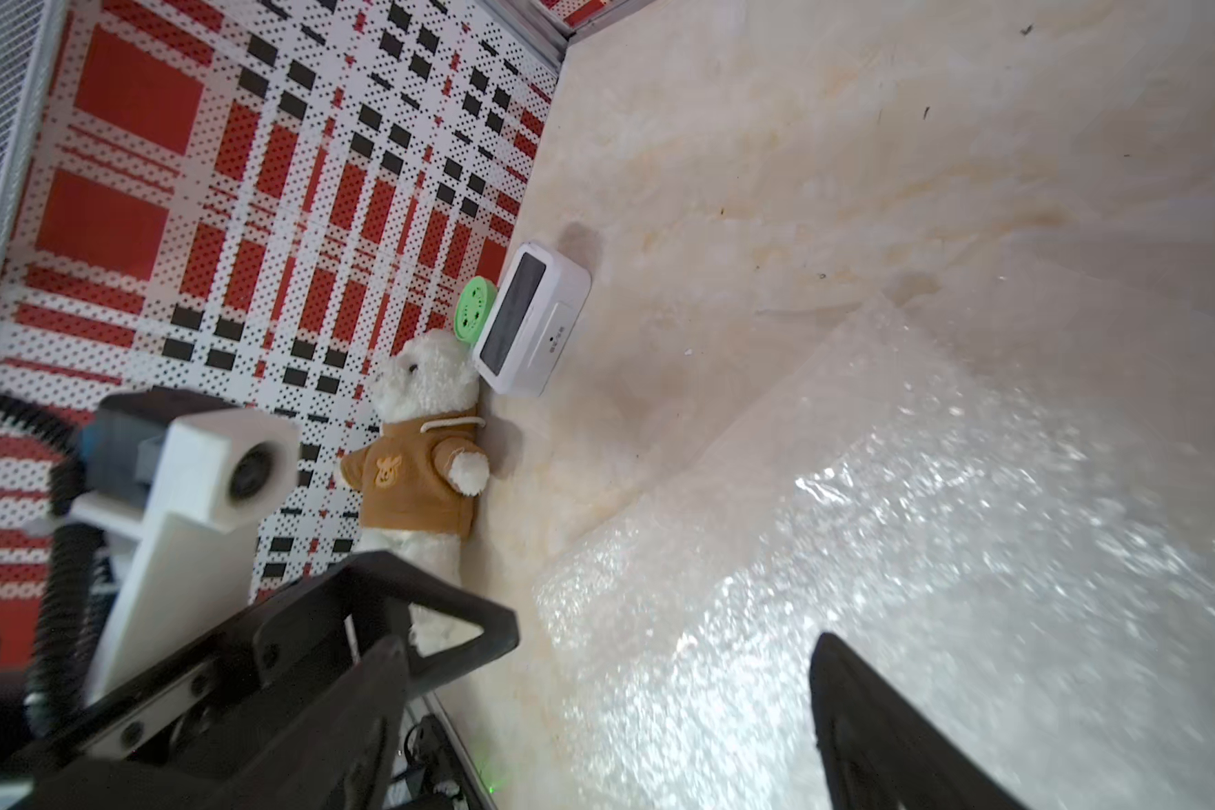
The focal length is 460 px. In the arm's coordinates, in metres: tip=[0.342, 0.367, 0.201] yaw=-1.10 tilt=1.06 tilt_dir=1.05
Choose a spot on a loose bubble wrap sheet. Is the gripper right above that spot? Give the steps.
Loose bubble wrap sheet: at (935, 537)
Going straight down, the gripper lands at: (875, 627)
Offset right in the image ≈ 0.032 m
Offset up in the image ≈ 0.038 m
Image right, in the arm's axes = (cos(yaw), sin(yaw)) = (cos(-1.10), sin(-1.10)) = (0.454, -0.891)
Image up, in the arm's axes = (-sin(yaw), cos(yaw)) = (0.891, 0.454)
Move = offset right × image right + offset up × image up = 0.032 × (0.454, -0.891) + 0.038 × (0.891, 0.454) = (0.048, -0.011) m
New position = tip + move = (0.342, 0.367) + (0.048, -0.011) = (0.390, 0.356) m
Distance to move = √(0.048² + (-0.011)²) = 0.049 m
Lined up (within 0.02 m)? 0.049 ≥ 0.02, so no
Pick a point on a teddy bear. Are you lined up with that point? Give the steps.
Teddy bear: at (421, 458)
Going straight down, the gripper lands at: (875, 627)
Offset right in the image ≈ -0.373 m
Offset up in the image ≈ 0.131 m
Image right, in the arm's axes = (cos(yaw), sin(yaw)) = (cos(-1.10), sin(-1.10)) = (0.454, -0.891)
Image up, in the arm's axes = (-sin(yaw), cos(yaw)) = (0.891, 0.454)
Move = offset right × image right + offset up × image up = -0.373 × (0.454, -0.891) + 0.131 × (0.891, 0.454) = (-0.053, 0.392) m
New position = tip + move = (0.342, 0.367) + (-0.053, 0.392) = (0.289, 0.759) m
Distance to move = √((-0.053)² + 0.392²) = 0.396 m
Lined up (within 0.02 m)? 0.396 ≥ 0.02, so no
